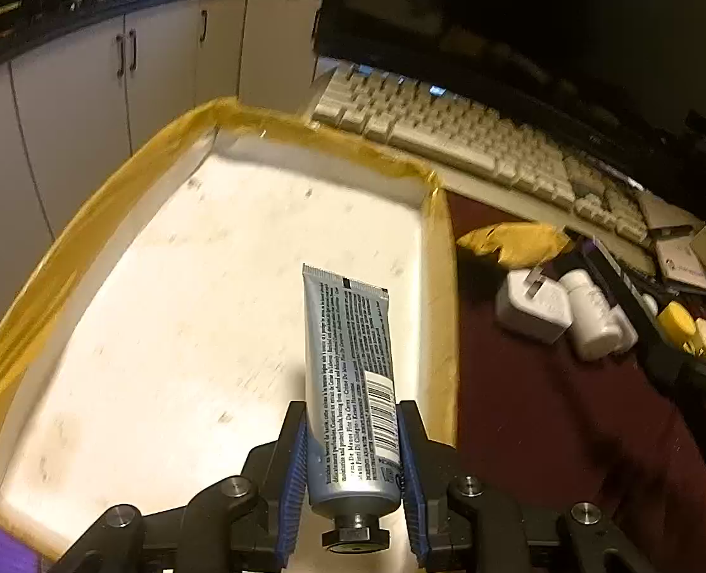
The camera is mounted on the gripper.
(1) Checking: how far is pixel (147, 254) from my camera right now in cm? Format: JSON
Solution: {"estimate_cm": 20.1}
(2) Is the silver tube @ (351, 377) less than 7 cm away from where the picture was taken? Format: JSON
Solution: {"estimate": false}
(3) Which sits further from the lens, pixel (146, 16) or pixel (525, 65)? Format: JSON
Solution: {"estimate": "pixel (146, 16)"}
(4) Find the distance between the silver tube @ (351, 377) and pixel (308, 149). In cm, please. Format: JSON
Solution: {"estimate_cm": 21.2}
